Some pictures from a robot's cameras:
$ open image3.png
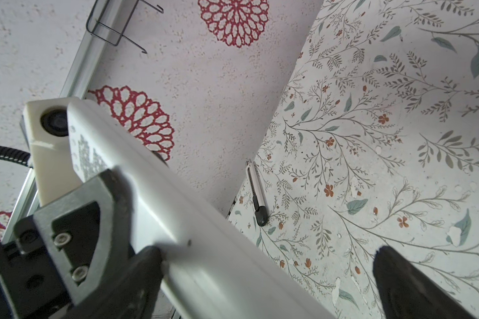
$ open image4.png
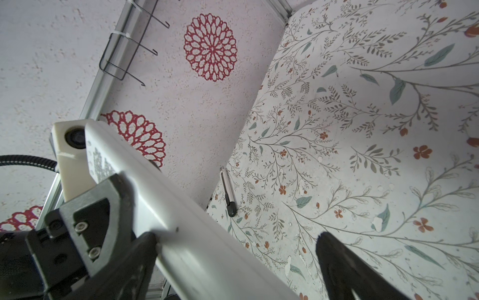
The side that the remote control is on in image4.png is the left.
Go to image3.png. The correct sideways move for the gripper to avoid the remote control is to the right.
